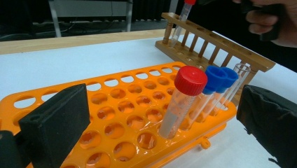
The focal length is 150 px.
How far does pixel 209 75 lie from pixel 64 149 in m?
0.099

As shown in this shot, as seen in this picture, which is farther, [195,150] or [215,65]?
[215,65]

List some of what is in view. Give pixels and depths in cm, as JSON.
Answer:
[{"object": "red-capped tube", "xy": [183, 100], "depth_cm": 10.8}, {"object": "orange rack", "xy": [116, 105], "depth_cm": 16.3}]

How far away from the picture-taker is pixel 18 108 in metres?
0.142

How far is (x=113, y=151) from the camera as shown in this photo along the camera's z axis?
0.125 meters

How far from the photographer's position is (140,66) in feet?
1.037

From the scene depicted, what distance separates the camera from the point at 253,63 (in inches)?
8.98

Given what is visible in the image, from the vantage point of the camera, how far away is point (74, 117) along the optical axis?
0.075m

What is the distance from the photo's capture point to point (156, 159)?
0.421 ft

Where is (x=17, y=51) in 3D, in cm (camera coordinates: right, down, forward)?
(-27.6, -6.9, 31.8)

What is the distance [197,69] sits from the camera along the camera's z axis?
0.108m

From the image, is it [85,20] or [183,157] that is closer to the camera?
[183,157]

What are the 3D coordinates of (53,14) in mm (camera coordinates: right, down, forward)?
(-843, -619, 1335)

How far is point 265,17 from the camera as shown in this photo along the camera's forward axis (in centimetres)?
22.6

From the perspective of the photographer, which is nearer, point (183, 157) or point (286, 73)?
point (183, 157)

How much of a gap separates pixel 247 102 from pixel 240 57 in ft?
0.637

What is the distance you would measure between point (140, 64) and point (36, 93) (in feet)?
0.658
